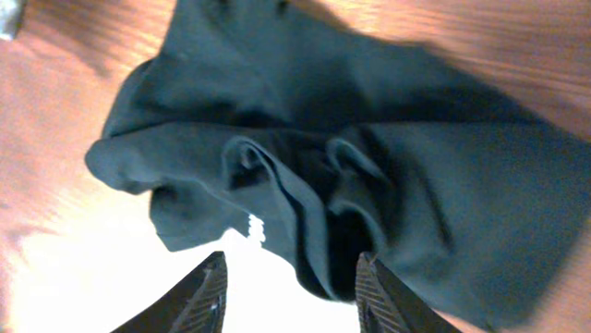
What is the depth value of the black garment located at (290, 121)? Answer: around 21.9cm
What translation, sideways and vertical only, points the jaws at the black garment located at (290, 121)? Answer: left: 0.3cm and up: 0.9cm
